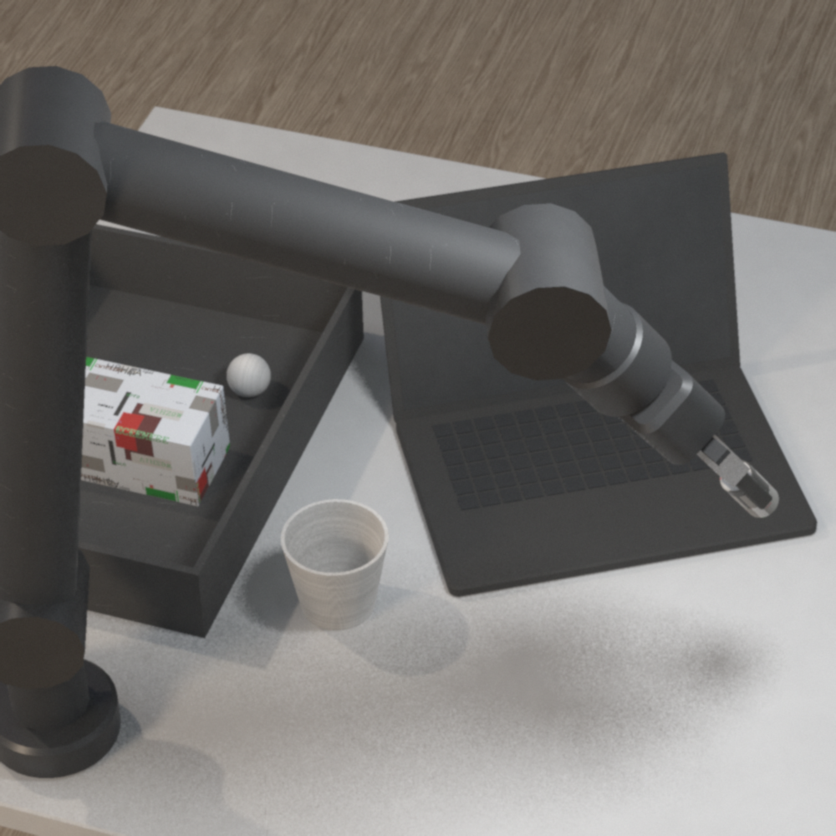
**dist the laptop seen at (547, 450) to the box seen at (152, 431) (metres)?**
0.35 m

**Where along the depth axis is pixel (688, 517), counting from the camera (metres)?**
2.09 m

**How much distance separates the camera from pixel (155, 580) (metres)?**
1.98 m

